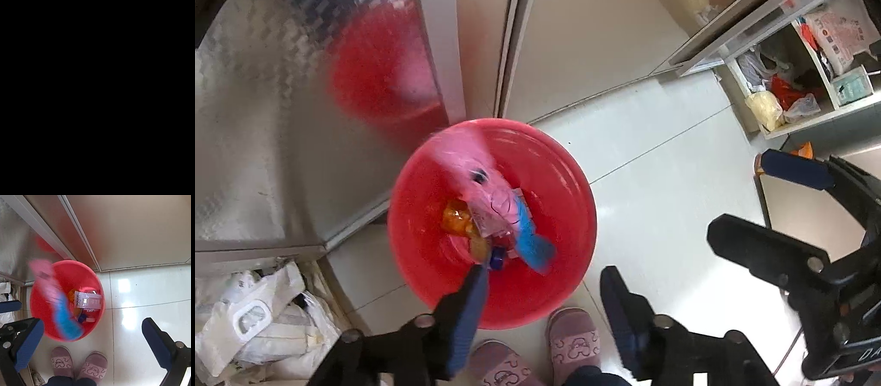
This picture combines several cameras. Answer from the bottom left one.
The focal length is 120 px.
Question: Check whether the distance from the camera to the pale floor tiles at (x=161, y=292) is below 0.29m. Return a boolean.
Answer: false

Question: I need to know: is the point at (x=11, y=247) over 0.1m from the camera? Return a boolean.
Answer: true

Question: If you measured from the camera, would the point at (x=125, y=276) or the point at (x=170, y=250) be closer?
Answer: point at (x=170, y=250)

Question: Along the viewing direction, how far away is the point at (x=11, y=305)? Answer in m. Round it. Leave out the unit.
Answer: 0.15

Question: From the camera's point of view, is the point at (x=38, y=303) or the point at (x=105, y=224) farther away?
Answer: point at (x=38, y=303)

